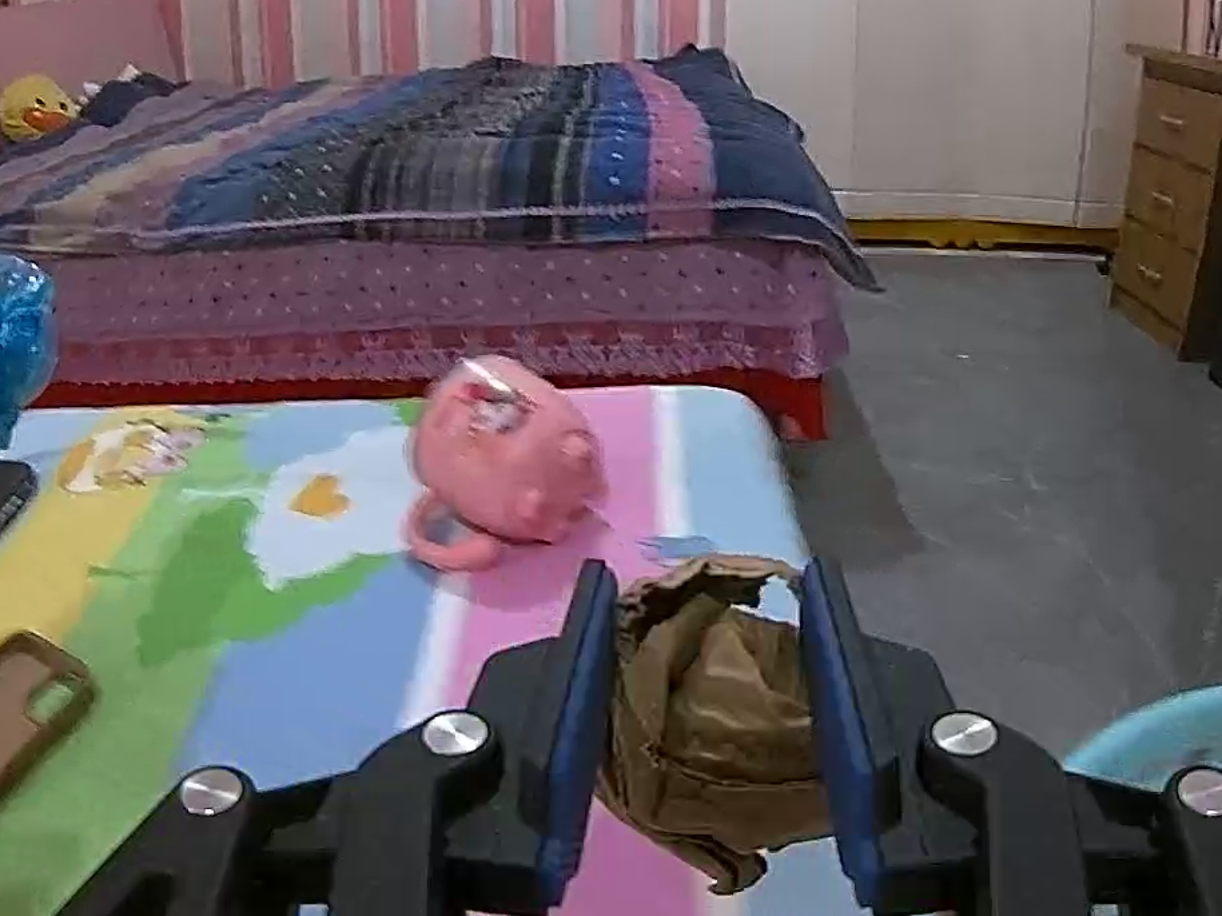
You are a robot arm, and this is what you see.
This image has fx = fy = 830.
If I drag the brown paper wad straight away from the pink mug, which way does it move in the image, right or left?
right
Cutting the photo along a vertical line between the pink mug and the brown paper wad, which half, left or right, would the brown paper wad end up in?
right
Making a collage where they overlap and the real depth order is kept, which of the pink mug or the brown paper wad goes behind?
the pink mug
